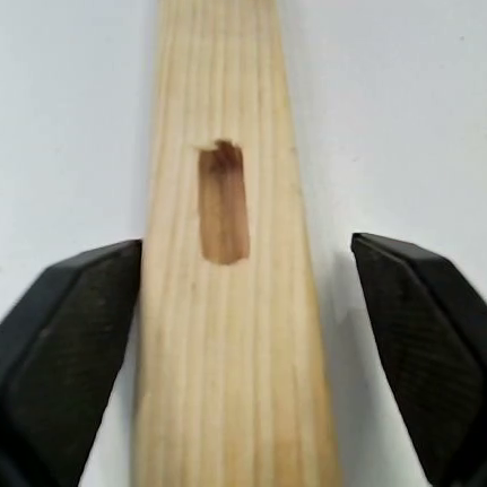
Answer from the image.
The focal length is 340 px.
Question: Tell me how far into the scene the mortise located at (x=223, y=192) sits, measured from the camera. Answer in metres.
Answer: ~0.091 metres

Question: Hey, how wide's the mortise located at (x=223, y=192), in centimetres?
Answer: ~1.2 centimetres

